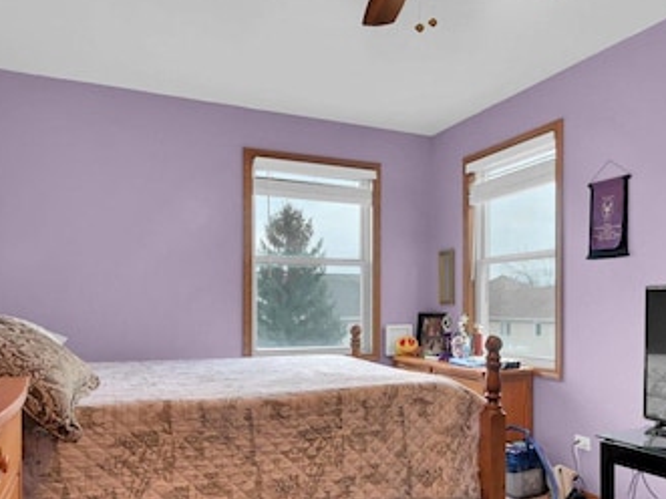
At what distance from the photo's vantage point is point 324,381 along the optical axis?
290 cm

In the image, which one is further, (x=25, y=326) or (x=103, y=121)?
(x=103, y=121)

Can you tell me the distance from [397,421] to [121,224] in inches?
101

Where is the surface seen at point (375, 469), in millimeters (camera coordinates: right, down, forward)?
(186, 957, 2626)

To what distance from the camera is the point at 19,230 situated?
13.8 ft

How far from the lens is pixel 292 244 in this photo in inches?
194

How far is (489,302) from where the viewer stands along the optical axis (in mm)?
4580

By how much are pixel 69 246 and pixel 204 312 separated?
939 millimetres

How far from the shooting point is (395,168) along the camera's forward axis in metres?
5.16

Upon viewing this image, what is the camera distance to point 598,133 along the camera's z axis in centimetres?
349

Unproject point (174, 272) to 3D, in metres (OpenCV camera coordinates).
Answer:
(-1.07, 0.18, 4.48)

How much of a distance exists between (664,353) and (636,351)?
0.63 meters

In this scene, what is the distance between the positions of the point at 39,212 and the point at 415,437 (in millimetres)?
2892

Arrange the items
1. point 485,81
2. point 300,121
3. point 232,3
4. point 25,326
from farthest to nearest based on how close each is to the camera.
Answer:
1. point 300,121
2. point 485,81
3. point 232,3
4. point 25,326

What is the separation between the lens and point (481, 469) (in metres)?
2.77

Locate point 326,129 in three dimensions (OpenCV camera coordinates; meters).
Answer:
(-0.02, -0.90, 4.97)

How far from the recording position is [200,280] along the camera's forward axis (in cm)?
453

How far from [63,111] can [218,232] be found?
3.93ft

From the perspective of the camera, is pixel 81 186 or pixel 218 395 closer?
pixel 218 395

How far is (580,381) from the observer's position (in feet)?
11.4

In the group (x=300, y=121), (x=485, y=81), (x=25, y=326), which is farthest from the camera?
(x=300, y=121)

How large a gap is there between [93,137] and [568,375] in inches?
134

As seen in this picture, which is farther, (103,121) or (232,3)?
(103,121)
